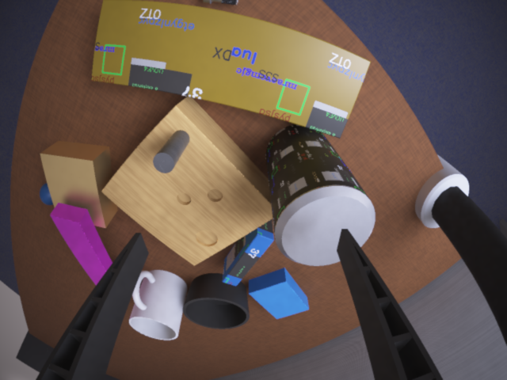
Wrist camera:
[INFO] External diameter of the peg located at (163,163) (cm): 1.5 cm
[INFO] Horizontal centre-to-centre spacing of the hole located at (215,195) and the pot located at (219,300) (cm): 21.6 cm
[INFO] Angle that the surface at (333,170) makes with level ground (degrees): 90 degrees
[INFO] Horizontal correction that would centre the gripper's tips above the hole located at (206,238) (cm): 9.8 cm
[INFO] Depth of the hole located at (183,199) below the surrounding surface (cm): 0.5 cm
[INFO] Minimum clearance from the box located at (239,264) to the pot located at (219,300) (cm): 2.7 cm
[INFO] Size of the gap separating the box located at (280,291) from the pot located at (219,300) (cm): 0.9 cm
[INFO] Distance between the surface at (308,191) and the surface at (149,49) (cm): 16.4 cm
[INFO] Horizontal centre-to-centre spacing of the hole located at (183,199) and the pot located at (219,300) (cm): 21.1 cm
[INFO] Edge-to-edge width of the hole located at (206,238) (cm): 2.3 cm
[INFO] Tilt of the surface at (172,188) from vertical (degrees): 90 degrees
